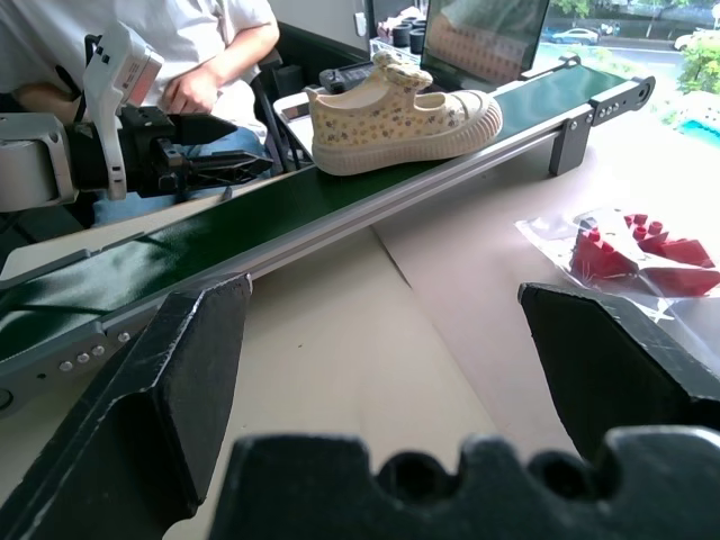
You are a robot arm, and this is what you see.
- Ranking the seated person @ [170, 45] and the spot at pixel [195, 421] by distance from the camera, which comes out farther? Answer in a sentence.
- As for the seated person @ [170, 45] and the spot at pixel [195, 421], the farther away is the seated person @ [170, 45].
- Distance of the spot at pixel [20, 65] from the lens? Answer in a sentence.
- Relative to the camera, the spot at pixel [20, 65] sits at a depth of 0.821 metres.
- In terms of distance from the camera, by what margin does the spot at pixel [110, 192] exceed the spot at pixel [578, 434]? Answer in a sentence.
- From the camera, the spot at pixel [110, 192] is more distant than the spot at pixel [578, 434] by 0.241 metres.
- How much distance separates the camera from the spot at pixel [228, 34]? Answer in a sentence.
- The distance between the lens and the spot at pixel [228, 34] is 1.015 metres.
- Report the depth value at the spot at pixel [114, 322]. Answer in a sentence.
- From the viewpoint of this photo, the spot at pixel [114, 322] is 0.301 metres away.
